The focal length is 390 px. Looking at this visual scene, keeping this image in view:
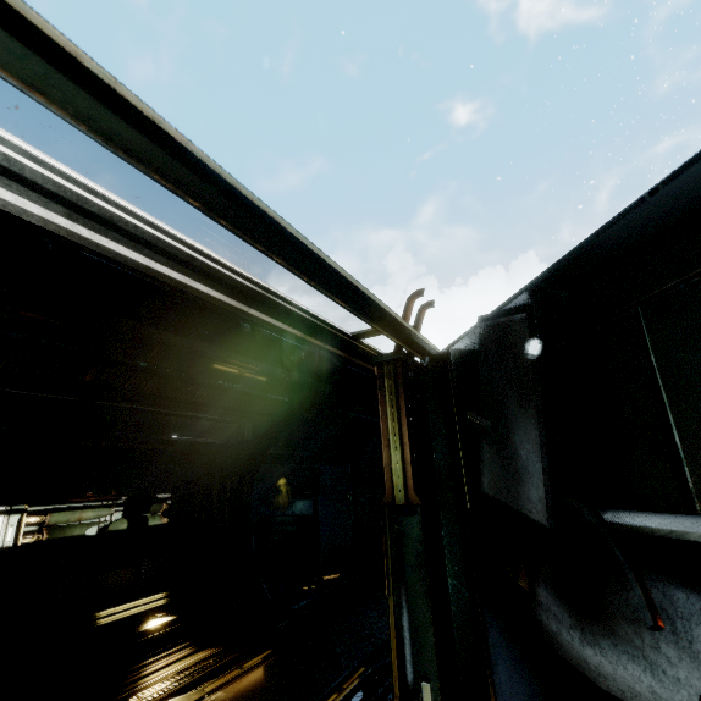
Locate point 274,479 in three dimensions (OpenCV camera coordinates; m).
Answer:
(-3.34, 5.64, 17.20)

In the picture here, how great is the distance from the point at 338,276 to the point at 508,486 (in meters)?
0.83

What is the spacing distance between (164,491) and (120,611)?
2.64 metres

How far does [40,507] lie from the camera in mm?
7315

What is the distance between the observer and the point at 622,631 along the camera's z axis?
892 millimetres

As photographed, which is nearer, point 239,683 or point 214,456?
point 239,683

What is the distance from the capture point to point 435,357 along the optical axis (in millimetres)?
1804

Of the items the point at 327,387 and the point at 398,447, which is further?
the point at 327,387

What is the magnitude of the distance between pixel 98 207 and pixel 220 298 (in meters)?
1.17

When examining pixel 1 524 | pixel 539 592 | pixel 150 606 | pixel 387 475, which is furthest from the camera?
pixel 150 606

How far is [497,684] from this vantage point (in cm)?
133

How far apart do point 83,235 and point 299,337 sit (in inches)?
85.0

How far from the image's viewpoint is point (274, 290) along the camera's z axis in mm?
3061

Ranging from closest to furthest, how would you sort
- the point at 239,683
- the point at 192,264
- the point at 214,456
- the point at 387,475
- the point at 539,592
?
1. the point at 539,592
2. the point at 387,475
3. the point at 192,264
4. the point at 239,683
5. the point at 214,456

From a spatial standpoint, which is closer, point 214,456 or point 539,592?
point 539,592

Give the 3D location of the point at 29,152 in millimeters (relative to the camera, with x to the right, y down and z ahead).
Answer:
(-1398, -867, 1695)

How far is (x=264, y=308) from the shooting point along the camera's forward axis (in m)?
3.36

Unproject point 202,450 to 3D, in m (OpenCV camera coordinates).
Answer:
(-3.41, 2.29, 9.03)

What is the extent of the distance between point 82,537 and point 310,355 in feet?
18.8

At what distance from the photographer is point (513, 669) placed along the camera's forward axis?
1348 millimetres

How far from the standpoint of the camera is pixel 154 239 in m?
2.35

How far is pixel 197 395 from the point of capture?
7083mm

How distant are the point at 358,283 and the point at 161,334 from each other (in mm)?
5341
